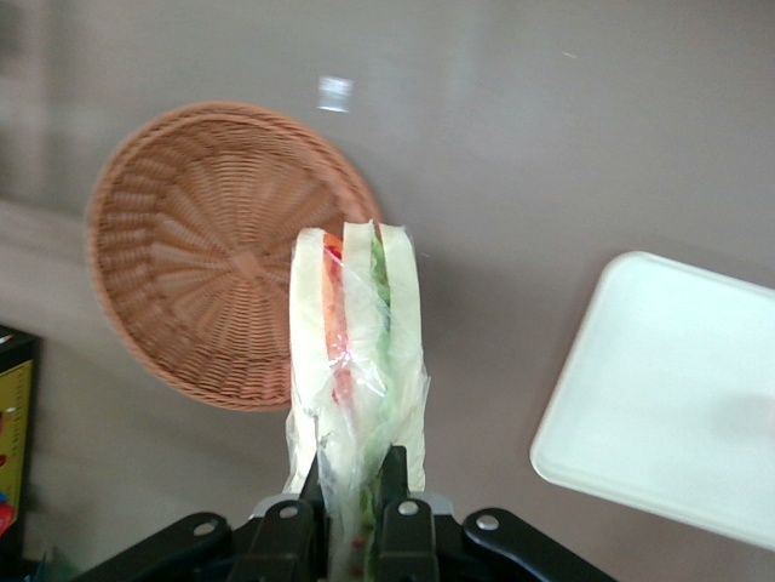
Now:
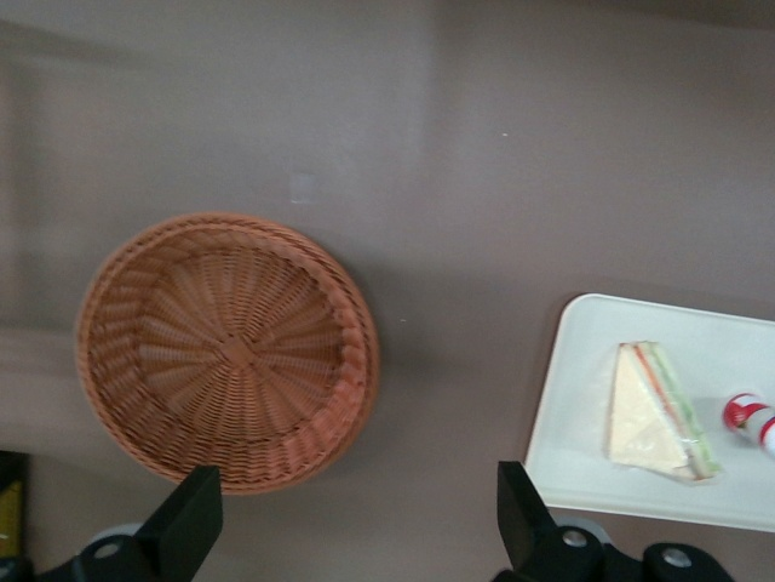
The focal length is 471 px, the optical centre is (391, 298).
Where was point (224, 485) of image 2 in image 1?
[217, 397]
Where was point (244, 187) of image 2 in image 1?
[273, 86]
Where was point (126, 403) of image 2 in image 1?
[131, 299]
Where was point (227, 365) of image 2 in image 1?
[235, 275]
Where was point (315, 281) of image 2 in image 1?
[335, 197]
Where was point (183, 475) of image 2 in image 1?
[178, 380]
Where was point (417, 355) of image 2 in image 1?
[434, 295]
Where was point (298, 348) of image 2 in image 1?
hidden
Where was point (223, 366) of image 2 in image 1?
[231, 276]
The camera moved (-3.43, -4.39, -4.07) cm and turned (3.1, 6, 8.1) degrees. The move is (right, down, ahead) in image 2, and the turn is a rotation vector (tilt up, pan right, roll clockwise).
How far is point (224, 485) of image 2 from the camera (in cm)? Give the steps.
Match in image 1: (217, 397)
Lens distortion: small
Without the rotation = (217, 397) rotated by (-3.1, -6, -8.1) degrees = (174, 458)
Shift in x = 174 - 224 = -50 px
Pixels from centre = 174 - 391 = -217 px
Depth = (focal length × move right - pixels from centre × move ahead) / shift = (471 × (-3.43) - (-217) × (-4.07)) / (-50) = (-1615.53 - 883.19) / (-50) = -2498.72 / (-50) = 50.0 cm
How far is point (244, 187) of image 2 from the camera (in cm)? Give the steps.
Match in image 1: (273, 86)
Lens distortion: small
Without the rotation = (273, 86) rotated by (-3.1, -6, -8.1) degrees = (195, 131)
Shift in y = 131 - 187 = -56 px
Pixels from centre = 131 - 298 = -167 px
Depth = (focal length × move down - pixels from centre × move ahead) / shift = (471 × (-4.39) - (-167) × (-4.07)) / (-56) = (-2067.69 - 679.69) / (-56) = -2747.38 / (-56) = 49.1 cm
